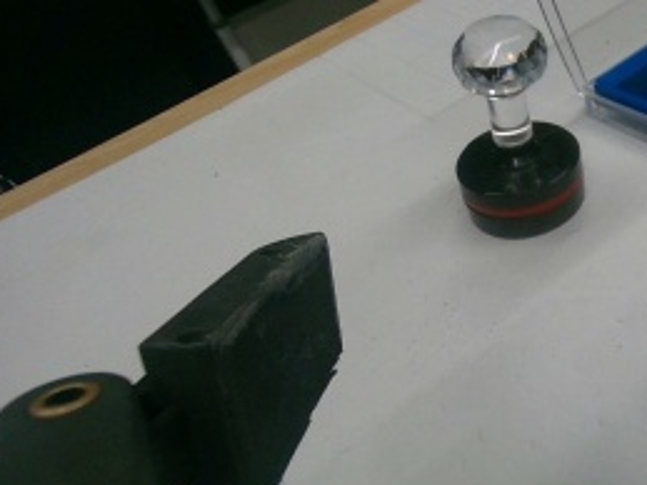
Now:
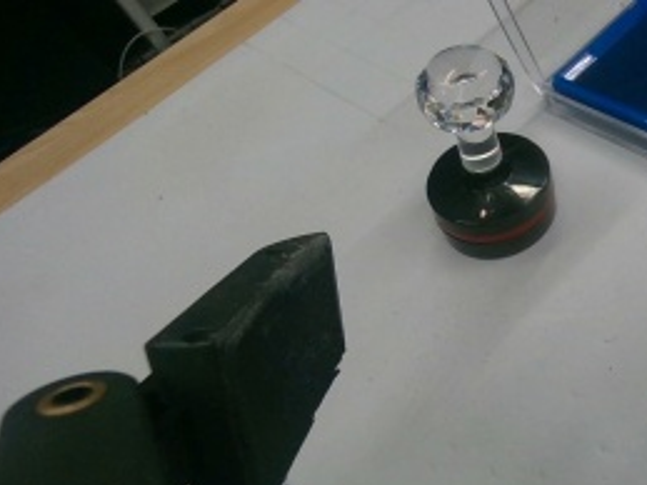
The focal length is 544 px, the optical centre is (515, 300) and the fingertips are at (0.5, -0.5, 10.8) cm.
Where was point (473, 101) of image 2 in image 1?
[504, 66]
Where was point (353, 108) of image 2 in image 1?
[404, 109]
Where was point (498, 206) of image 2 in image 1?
[524, 182]
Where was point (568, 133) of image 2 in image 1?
[606, 135]
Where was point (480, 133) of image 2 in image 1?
[511, 106]
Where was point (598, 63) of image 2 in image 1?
[642, 70]
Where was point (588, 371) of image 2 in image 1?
[597, 348]
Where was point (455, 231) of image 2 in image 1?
[480, 205]
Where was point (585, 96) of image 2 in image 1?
[626, 97]
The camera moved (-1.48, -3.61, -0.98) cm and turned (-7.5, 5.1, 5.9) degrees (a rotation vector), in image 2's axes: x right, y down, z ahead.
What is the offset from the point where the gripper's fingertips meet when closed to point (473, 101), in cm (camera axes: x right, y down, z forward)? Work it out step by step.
Same point in image 1: (504, 66)
Lens distortion: small
Corrected for the turn = (504, 66) rotated by (7.5, -5.1, -5.9) degrees = (423, -21)
Disparity in y = -21 - 101 = -122 px
Pixels from centre = -21 - 300 = -321 px
Depth = (focal length · move down - pixels from centre · move ahead) / disparity = (544 · (-3.61) - (-321) · (-0.98)) / (-122) = (-1963.84 - 314.58) / (-122) = -2278.42 / (-122) = 18.7 cm
Right of the camera = (x - centre x) · depth / focal length = (473 - 515) · 18.7 / 544 = -1.4 cm
Down from the camera = (y - centre y) · depth / focal length = (101 - 300) · 18.7 / 544 = -6.8 cm
From the fingertips = (right, down, depth) - fingertips = (-1.4, -6.8, 18.7) - (0.5, -0.5, 10.8) = (-1.9, -6.3, 7.9) cm
Would the fingertips close on that exact spot? no
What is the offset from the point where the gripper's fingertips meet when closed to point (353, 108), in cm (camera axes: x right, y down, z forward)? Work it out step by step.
Same point in image 1: (404, 109)
Lens distortion: small
Corrected for the turn = (404, 109) rotated by (7.5, -5.1, -5.9) degrees = (320, 35)
Disparity in y = 35 - 108 = -73 px
Pixels from centre = 35 - 300 = -265 px
Depth = (focal length · move down - pixels from centre · move ahead) / disparity = (544 · (-3.61) - (-265) · (-0.98)) / (-73) = (-1963.84 - 259.7) / (-73) = -2223.54 / (-73) = 30.5 cm
Right of the camera = (x - centre x) · depth / focal length = (353 - 515) · 30.5 / 544 = -9.1 cm
Down from the camera = (y - centre y) · depth / focal length = (108 - 300) · 30.5 / 544 = -10.8 cm
From the fingertips = (right, down, depth) - fingertips = (-9.1, -10.8, 30.5) - (0.5, -0.5, 10.8) = (-9.6, -10.3, 19.7) cm
Would the fingertips close on that exact spot? no
